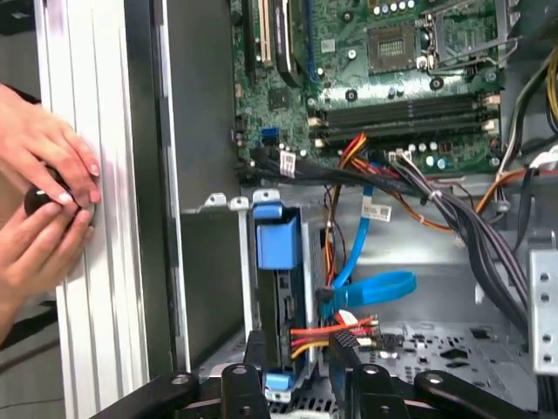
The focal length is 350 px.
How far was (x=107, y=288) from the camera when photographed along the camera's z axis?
44.7 centimetres

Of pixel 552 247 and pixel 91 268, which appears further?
pixel 91 268

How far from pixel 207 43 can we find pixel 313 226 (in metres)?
0.194

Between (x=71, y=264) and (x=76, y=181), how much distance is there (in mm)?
115

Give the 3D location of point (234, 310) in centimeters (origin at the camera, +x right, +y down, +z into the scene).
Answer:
(-4.2, 9.4, 33.8)

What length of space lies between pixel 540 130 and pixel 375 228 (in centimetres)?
16.1

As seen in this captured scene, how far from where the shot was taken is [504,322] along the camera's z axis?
311 millimetres

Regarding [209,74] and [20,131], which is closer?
[209,74]

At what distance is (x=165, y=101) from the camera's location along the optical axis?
0.216 metres

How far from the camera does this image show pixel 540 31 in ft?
0.806

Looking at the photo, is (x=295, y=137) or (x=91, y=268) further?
(x=91, y=268)

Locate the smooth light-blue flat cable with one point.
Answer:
[374,286]

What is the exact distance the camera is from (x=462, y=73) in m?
0.299

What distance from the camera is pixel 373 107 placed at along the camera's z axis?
0.318 metres

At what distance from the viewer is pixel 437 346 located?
0.301 metres

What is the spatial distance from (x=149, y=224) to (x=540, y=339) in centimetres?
22.1

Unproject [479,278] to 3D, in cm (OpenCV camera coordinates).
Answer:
(12.4, 4.0, 21.1)

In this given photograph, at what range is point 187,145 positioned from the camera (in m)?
0.261
